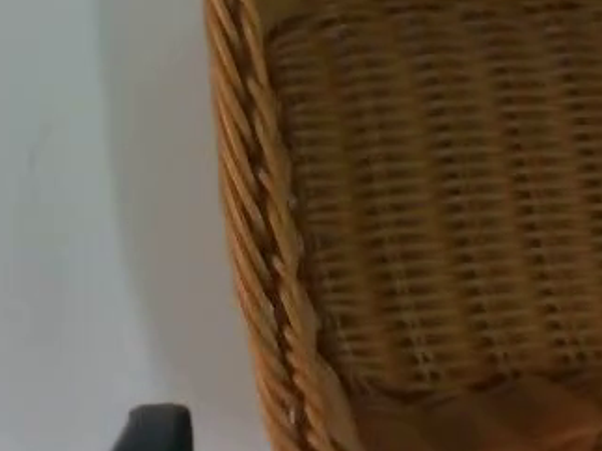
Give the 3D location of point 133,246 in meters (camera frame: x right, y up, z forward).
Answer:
(-0.054, -0.007, 0.369)

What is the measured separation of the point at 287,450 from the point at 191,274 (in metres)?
0.086

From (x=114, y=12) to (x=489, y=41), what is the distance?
13.3 centimetres

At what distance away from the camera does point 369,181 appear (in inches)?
15.01

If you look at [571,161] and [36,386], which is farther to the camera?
[571,161]

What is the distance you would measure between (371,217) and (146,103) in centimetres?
8.5

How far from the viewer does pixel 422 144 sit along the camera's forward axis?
1.276 feet

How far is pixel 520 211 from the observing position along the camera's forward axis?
1.295 ft

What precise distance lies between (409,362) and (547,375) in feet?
0.151

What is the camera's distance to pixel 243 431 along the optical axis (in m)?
0.364

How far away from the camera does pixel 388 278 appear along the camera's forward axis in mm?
375

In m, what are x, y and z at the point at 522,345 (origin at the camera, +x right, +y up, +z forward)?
(0.072, -0.039, 0.382)

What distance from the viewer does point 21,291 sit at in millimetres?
355

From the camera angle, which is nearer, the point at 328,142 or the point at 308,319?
the point at 308,319

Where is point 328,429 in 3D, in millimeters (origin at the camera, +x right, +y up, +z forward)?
(7, -54, 310)

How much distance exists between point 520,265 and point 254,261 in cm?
11.1

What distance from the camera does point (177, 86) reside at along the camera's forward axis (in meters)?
0.387

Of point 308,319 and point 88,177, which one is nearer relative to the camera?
point 308,319

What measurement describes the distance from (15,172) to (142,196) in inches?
1.64

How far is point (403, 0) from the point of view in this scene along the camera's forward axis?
40.1cm

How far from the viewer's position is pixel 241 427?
364 mm
